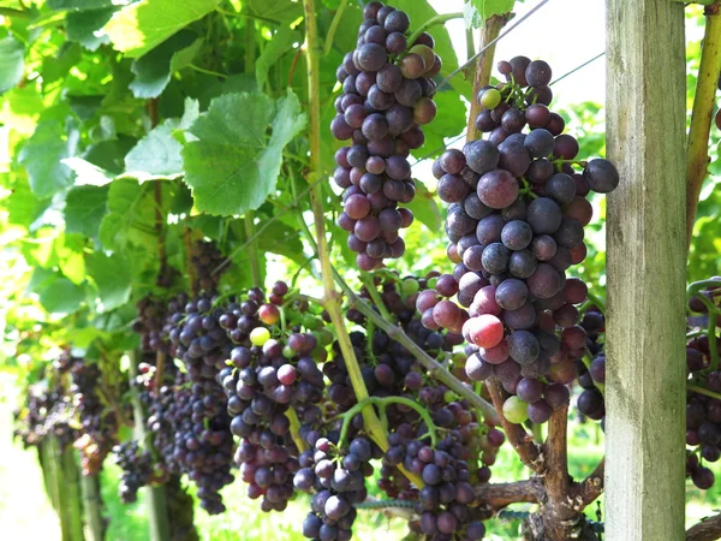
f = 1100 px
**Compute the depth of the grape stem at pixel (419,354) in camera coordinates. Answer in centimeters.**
~86.0 cm

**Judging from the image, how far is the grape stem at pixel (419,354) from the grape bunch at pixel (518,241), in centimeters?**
~31.1 cm

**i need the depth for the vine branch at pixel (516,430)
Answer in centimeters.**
~65.6 cm

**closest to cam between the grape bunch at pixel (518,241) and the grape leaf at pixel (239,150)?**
The grape bunch

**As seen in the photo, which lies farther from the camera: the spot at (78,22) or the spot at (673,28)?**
The spot at (78,22)

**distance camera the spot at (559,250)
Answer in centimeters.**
~56.9 cm

